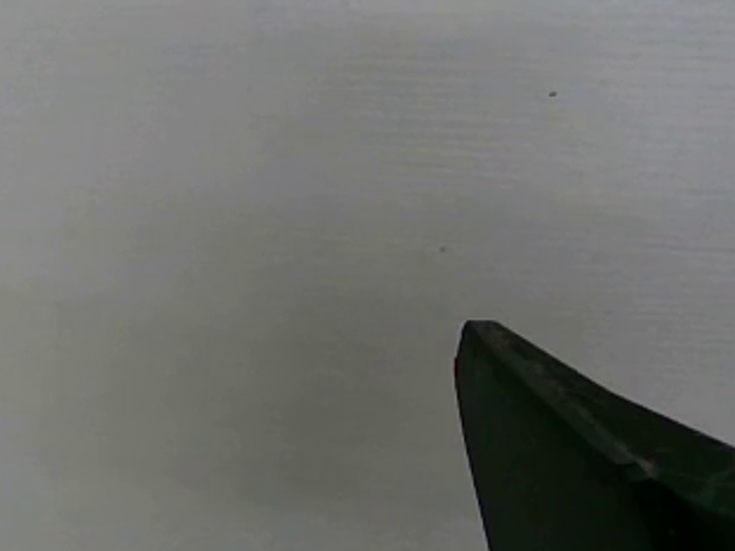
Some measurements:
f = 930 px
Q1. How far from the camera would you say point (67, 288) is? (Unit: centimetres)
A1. 34.1 cm

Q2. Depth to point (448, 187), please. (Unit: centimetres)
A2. 31.1 cm

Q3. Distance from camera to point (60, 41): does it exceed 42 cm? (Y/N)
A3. N

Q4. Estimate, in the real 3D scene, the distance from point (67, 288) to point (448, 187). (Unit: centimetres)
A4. 14.7 cm

